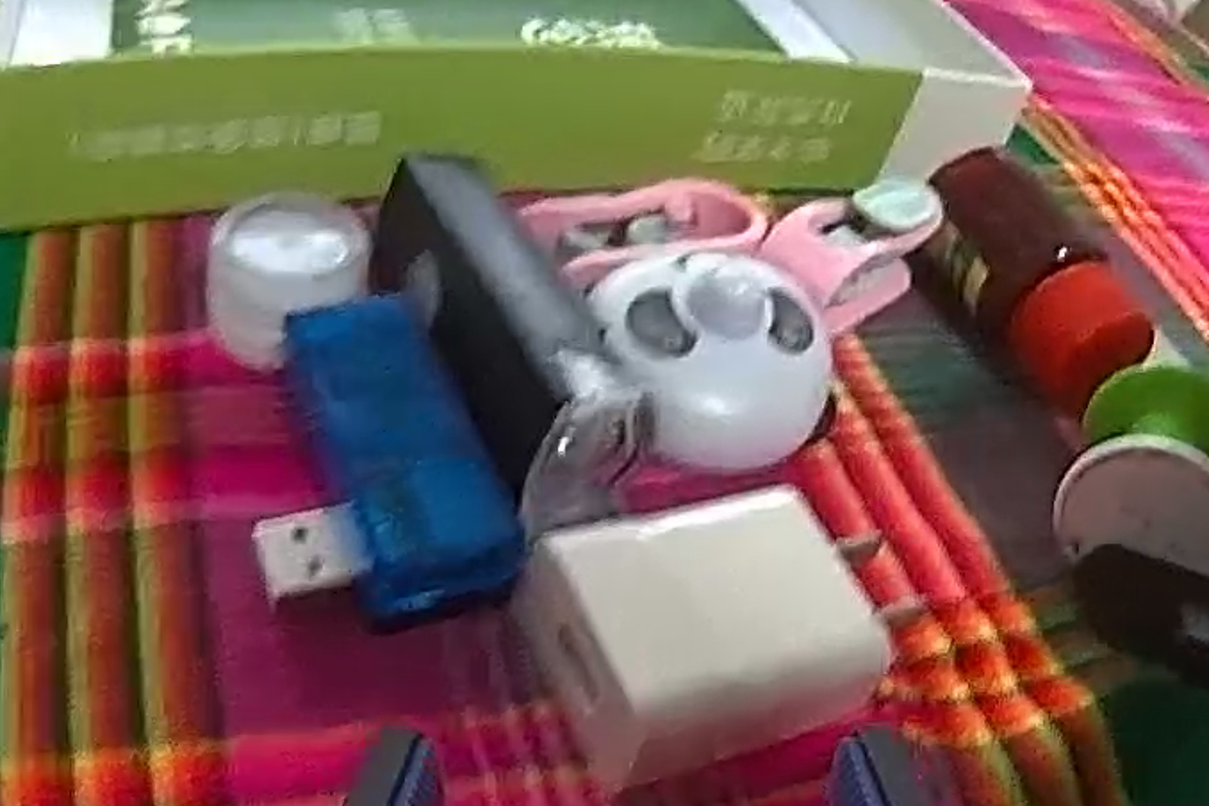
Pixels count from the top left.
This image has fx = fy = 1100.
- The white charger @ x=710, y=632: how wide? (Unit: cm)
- 4.4 cm
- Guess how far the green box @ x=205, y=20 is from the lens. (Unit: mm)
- 248 mm
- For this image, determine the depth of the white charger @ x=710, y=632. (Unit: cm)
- 13.6 cm
